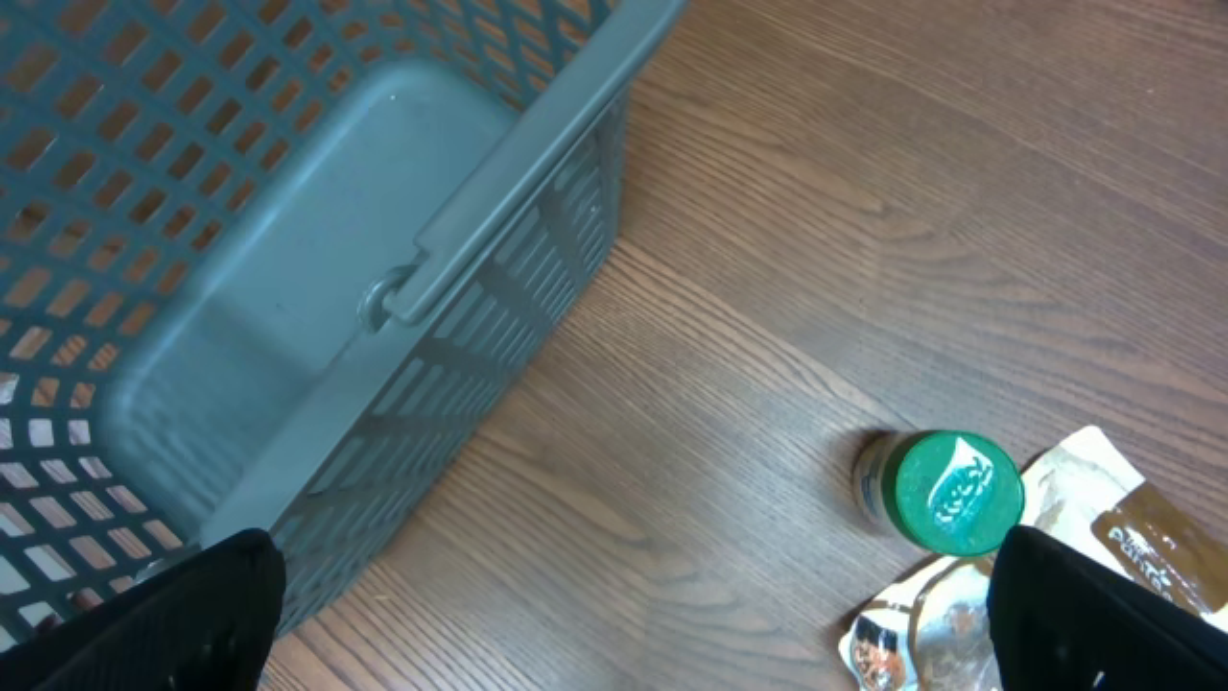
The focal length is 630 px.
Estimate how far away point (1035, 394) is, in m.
0.408
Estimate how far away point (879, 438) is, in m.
0.412
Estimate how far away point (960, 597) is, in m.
0.382
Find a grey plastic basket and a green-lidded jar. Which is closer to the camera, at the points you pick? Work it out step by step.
Grey plastic basket: pixel (309, 179), depth ≈ 44.4 cm
Green-lidded jar: pixel (935, 478), depth ≈ 32.3 cm
Comparison: 32.3 < 44.4
Answer: green-lidded jar
